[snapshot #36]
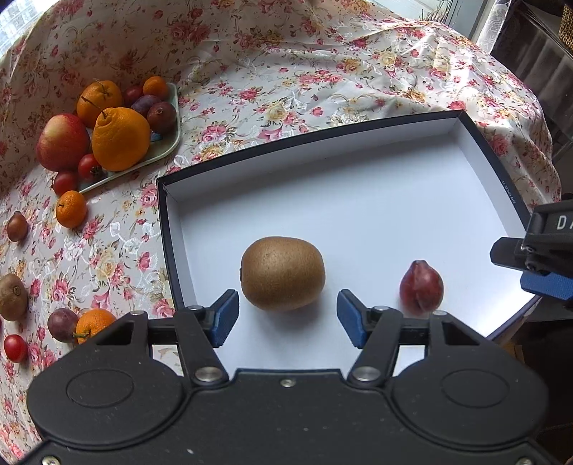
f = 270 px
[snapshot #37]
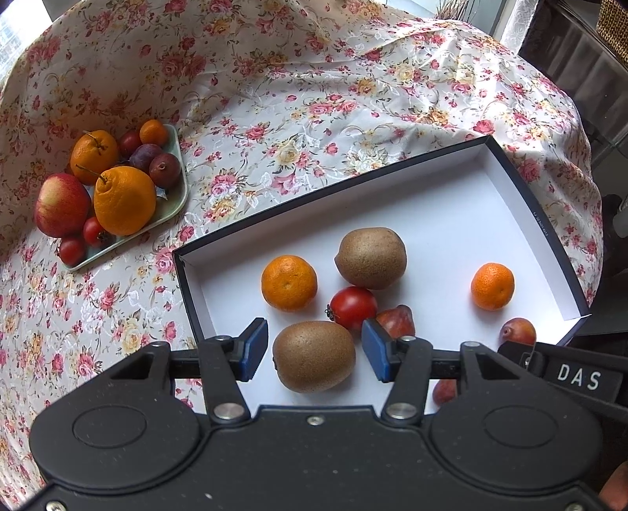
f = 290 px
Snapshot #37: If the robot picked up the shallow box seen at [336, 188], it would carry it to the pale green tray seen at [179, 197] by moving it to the left in the frame.
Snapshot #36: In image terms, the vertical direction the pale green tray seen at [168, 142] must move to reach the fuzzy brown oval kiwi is down.
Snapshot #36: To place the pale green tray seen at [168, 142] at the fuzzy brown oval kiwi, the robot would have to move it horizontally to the right in the image.
